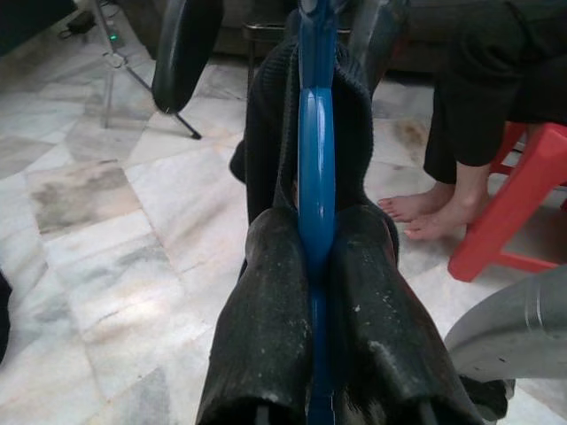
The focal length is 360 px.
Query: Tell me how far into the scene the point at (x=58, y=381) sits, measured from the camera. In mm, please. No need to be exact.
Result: 820
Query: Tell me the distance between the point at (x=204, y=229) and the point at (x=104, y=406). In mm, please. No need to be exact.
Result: 496
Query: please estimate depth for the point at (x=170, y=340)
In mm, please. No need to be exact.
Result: 865
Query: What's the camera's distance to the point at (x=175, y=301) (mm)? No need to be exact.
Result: 927
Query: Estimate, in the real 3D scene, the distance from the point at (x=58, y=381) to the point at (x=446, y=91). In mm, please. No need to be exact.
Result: 1049
